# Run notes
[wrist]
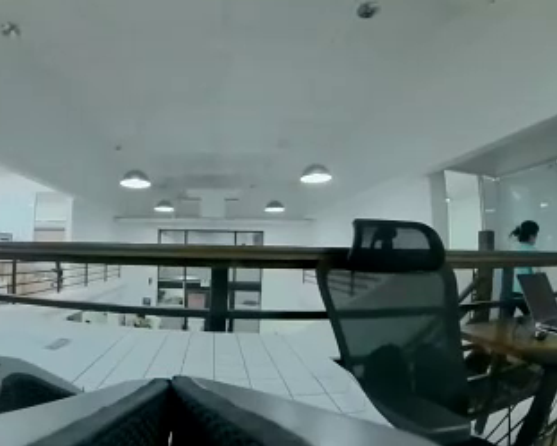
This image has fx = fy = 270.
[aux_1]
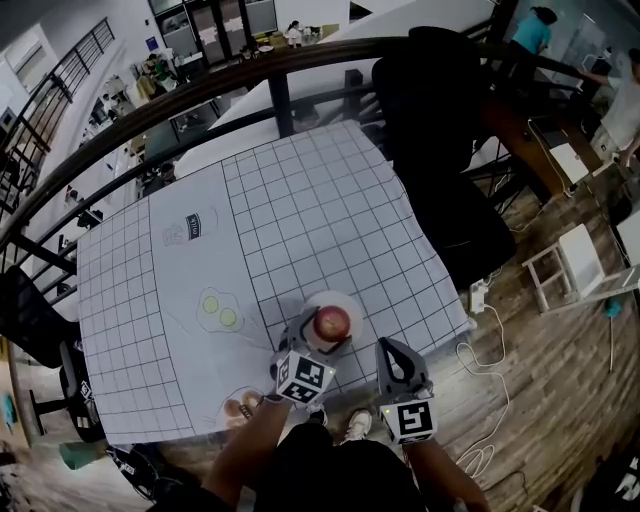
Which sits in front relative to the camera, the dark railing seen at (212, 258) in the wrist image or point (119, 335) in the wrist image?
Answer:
point (119, 335) in the wrist image
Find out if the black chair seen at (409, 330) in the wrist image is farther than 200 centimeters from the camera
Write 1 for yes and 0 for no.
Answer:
0
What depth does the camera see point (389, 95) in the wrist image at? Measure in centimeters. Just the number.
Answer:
407
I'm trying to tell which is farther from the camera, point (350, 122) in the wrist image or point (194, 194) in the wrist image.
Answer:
point (194, 194) in the wrist image
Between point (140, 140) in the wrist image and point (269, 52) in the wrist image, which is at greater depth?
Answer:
point (140, 140) in the wrist image
